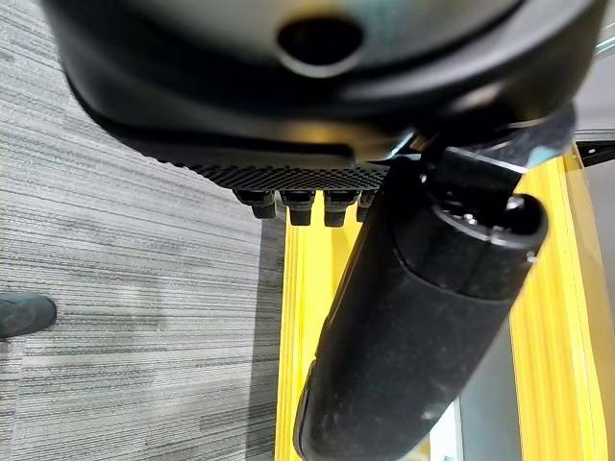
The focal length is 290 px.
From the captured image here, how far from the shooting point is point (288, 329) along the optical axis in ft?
1.800

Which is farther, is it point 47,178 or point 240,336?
point 240,336

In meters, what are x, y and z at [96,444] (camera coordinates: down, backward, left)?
(0.340, -0.485, 0.377)

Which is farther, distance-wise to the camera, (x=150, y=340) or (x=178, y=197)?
(x=178, y=197)

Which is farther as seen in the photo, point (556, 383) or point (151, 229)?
point (151, 229)

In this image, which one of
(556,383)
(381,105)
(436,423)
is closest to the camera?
(381,105)

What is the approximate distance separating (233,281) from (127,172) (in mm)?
306

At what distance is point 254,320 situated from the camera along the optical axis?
2.258ft

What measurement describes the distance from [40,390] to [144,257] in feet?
0.833

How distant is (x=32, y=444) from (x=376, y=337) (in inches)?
25.74

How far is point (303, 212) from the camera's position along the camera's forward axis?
0.167m

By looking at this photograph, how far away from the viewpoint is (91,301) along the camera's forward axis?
51.1 centimetres

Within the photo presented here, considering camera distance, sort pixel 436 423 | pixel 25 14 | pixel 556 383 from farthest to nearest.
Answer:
1. pixel 25 14
2. pixel 556 383
3. pixel 436 423

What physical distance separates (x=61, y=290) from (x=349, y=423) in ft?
1.975

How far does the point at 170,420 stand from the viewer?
0.556 metres

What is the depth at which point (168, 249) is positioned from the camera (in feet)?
1.961

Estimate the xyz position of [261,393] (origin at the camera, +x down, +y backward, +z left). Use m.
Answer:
(0.350, -0.675, 0.137)

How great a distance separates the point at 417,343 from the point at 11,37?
795 millimetres

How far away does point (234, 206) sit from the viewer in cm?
70.0

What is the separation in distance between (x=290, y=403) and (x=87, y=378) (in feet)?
1.135

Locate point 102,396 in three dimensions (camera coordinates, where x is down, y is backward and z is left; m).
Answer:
(0.265, -0.500, 0.376)

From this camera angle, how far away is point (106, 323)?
518 mm

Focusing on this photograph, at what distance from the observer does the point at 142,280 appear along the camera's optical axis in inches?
22.14
